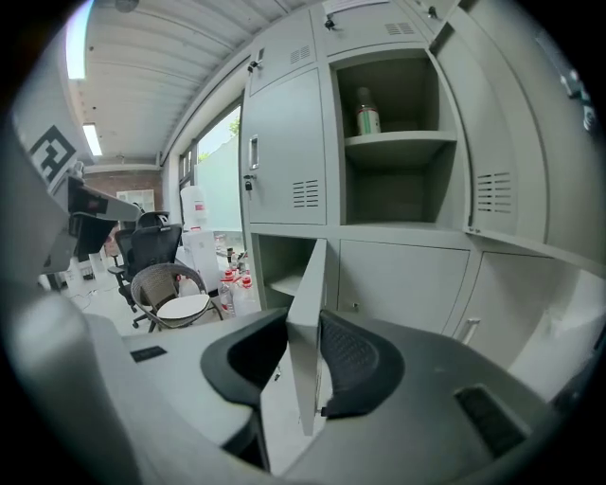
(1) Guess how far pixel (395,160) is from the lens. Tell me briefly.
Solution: Pixel (395,160) lies at roughly 38.7 cm from the camera.
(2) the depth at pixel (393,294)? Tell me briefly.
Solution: In camera coordinates, pixel (393,294) has a depth of 26.3 cm.
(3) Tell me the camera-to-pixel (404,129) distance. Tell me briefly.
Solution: The distance between the lens and pixel (404,129) is 43.9 cm.
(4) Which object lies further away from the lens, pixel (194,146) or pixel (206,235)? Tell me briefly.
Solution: From the camera's viewpoint, the farther of pixel (194,146) and pixel (206,235) is pixel (194,146).
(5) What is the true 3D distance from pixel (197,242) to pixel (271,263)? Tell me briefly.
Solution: Measured point to point, pixel (197,242) and pixel (271,263) are 124.9 cm apart.
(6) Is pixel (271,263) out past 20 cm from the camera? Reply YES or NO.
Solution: YES
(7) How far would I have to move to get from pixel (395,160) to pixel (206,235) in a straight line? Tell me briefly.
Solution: The direct distance between pixel (395,160) and pixel (206,235) works out to 169.4 cm.
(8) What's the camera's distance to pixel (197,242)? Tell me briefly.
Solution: The camera sees pixel (197,242) at a depth of 130.5 cm.
